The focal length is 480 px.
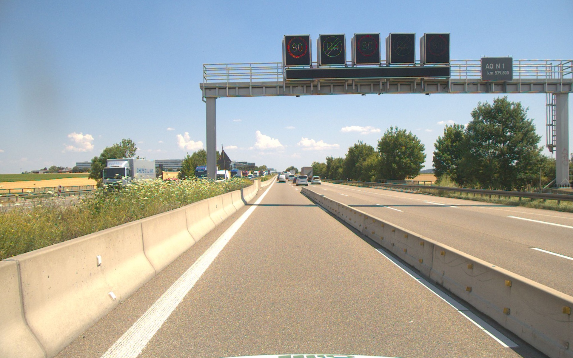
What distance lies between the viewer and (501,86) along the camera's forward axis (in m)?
27.1

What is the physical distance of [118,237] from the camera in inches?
245

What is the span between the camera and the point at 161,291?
251 inches

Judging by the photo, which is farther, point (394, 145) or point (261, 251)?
point (394, 145)

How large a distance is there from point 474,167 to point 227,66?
135 ft

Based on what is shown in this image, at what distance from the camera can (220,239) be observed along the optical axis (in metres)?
11.8

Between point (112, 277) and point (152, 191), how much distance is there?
8.06 m

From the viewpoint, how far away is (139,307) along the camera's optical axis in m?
5.73

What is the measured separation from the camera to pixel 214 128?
26722 millimetres

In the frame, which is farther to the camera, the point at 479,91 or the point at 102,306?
the point at 479,91

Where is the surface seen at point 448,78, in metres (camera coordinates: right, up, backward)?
(8.68, 5.12, -26.50)

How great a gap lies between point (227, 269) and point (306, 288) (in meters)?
1.87

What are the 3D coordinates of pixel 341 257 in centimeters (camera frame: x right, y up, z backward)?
(98, -151, -936)

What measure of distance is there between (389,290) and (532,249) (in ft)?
18.6

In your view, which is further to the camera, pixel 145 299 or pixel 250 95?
pixel 250 95

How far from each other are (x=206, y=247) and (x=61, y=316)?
19.8ft

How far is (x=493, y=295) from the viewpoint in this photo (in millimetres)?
5461

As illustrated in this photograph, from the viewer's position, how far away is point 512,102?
58.0 metres

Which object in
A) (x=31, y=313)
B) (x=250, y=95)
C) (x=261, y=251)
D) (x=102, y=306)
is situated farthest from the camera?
(x=250, y=95)

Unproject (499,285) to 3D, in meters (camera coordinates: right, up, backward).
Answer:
(2.31, -1.16, -5.34)

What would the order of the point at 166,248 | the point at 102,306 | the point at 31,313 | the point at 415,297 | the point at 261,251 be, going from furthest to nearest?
the point at 261,251
the point at 166,248
the point at 415,297
the point at 102,306
the point at 31,313

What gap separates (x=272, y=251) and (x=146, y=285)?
373 centimetres

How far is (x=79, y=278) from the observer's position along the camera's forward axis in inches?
193
